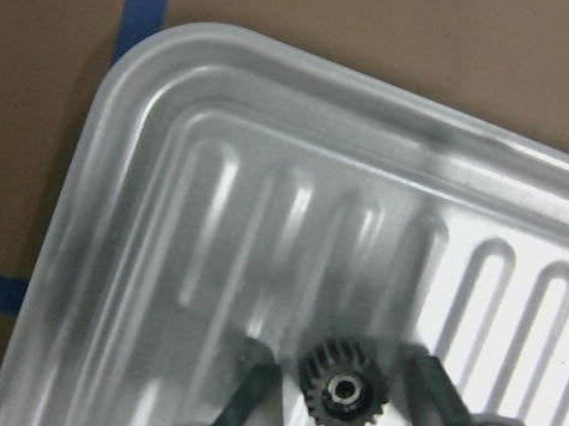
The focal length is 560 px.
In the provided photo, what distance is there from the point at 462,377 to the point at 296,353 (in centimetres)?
4.7

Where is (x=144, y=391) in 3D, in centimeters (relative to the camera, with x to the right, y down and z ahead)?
(-3.7, 4.7, 14.9)

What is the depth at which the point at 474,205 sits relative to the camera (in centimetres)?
15.0

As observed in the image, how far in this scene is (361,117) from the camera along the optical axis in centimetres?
14.3

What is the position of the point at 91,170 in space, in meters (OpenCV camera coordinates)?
(-0.046, -0.010, 0.133)

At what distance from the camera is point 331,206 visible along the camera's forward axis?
147 mm

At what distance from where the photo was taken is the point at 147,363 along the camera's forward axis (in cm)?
14.8

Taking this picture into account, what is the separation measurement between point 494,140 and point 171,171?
8.3 centimetres

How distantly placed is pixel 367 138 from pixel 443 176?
23 millimetres

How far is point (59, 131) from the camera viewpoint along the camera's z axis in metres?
0.14

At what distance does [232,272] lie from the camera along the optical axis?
147 mm

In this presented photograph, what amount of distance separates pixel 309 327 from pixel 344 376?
0.02 m

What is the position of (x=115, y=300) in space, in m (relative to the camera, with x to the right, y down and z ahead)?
(-0.043, 0.022, 0.145)

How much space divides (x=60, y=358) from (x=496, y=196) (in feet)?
0.40

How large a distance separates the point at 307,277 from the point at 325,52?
60mm

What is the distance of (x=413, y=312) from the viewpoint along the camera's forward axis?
152 mm

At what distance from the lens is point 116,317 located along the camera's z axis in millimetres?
146

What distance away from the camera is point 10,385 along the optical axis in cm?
14.0
